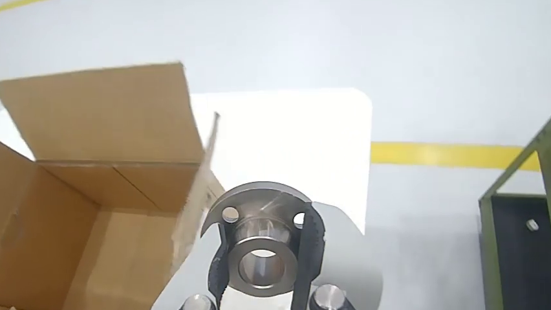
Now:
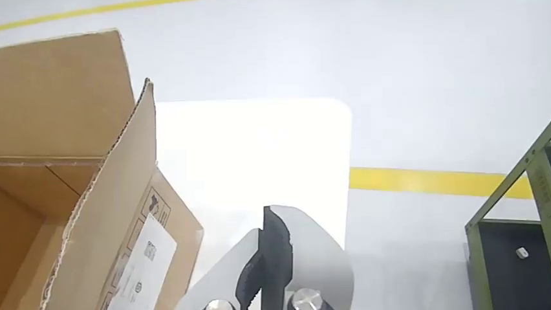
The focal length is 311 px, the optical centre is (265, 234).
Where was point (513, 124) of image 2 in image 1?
[532, 94]
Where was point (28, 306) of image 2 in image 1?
[96, 281]
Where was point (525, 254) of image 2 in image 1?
[535, 227]
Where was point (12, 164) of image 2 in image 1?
[82, 164]
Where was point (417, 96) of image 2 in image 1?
[436, 66]
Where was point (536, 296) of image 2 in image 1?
[542, 266]
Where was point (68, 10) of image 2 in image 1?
out of view
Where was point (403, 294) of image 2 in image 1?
[417, 264]
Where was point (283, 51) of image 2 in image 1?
[299, 20]
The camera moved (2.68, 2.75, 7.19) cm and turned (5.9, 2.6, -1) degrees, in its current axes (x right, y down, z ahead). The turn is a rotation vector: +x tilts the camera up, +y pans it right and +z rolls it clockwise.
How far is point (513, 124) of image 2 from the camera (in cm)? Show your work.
In image 1: (532, 94)
Lens distortion: too large to triangulate
Depth ≈ 123.3 cm
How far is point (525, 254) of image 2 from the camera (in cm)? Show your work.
In image 1: (535, 227)
Lens distortion: too large to triangulate
Depth ≈ 83.1 cm
